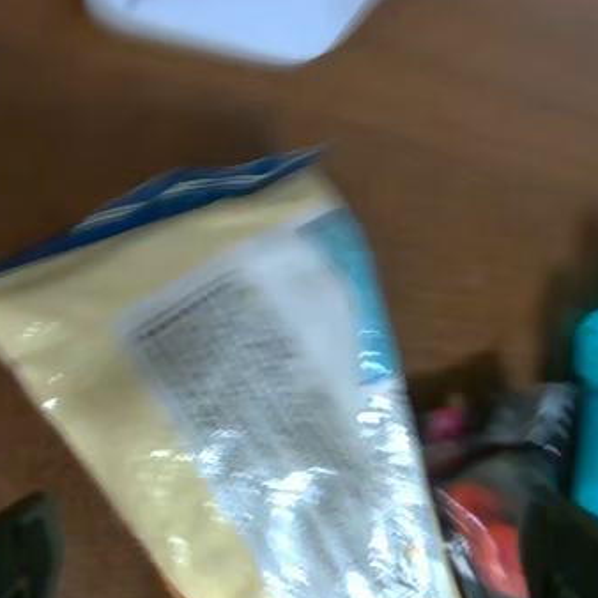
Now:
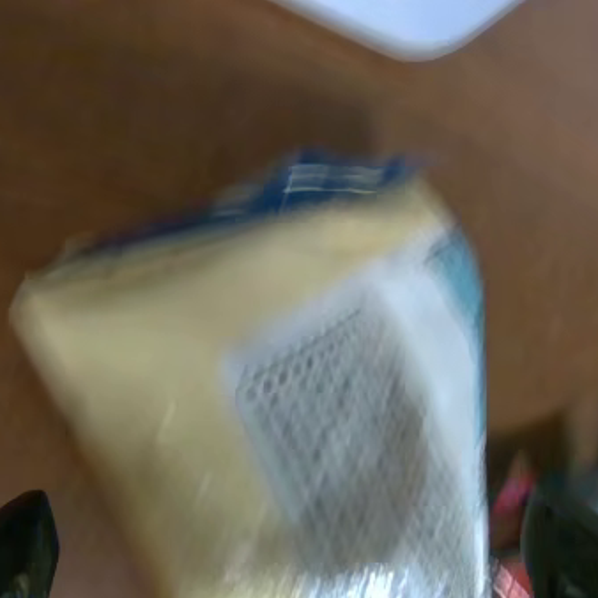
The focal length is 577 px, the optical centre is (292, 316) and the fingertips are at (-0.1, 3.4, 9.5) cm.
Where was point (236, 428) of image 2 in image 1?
[136, 375]
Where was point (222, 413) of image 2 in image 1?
[123, 364]
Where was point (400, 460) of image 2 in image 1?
[286, 392]
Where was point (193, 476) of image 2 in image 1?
[109, 413]
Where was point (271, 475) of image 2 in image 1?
[175, 408]
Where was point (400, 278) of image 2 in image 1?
[272, 250]
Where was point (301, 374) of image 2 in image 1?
[186, 331]
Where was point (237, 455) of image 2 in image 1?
[141, 395]
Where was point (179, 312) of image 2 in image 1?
[76, 292]
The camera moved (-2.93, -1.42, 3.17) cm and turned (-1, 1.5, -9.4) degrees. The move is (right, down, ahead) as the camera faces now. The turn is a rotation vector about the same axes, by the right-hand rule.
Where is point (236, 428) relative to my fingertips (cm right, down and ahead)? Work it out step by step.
In image 1: (136, 375)
Lens distortion: small
Corrected for the turn = (136, 375) rotated by (1, -1.5, 9.4) degrees = (113, 338)
Parallax in x = 113 - 236 = -123 px
Pixels from centre = 113 - 292 = -179 px
Depth = (focal length * move right - pixels from centre * move ahead) / parallax = (577 * (-2.93) - (-179) * 3.17) / (-123) = (-1690.61 - (-567.43)) / (-123) = -1123.18 / (-123) = 9.1 cm
Right of the camera = (x - centre x) * depth / focal length = (236 - 292) * 9.1 / 577 = -0.9 cm
Down from the camera = (y - centre y) * depth / focal length = (428 - 316) * 9.1 / 577 = 1.8 cm
Offset = (right, down, depth) - fingertips = (-0.9, 1.8, 9.1) - (-0.1, 3.4, 9.5) = (-0.8, -1.6, -0.4) cm
Between the fingers? maybe
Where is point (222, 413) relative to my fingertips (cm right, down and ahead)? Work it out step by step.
In image 1: (123, 364)
Lens distortion: small
Corrected for the turn = (123, 364) rotated by (1, -1.5, 9.4) degrees = (102, 325)
Parallax in x = 102 - 222 = -120 px
Pixels from centre = 102 - 292 = -190 px
Depth = (focal length * move right - pixels from centre * move ahead) / parallax = (577 * (-2.93) - (-190) * 3.17) / (-120) = (-1690.61 - (-602.3)) / (-120) = -1088.31 / (-120) = 9.1 cm
Right of the camera = (x - centre x) * depth / focal length = (222 - 292) * 9.1 / 577 = -1.1 cm
Down from the camera = (y - centre y) * depth / focal length = (413 - 316) * 9.1 / 577 = 1.5 cm
Offset = (right, down, depth) - fingertips = (-1.1, 1.5, 9.1) - (-0.1, 3.4, 9.5) = (-1.0, -1.9, -0.4) cm
Between the fingers? no
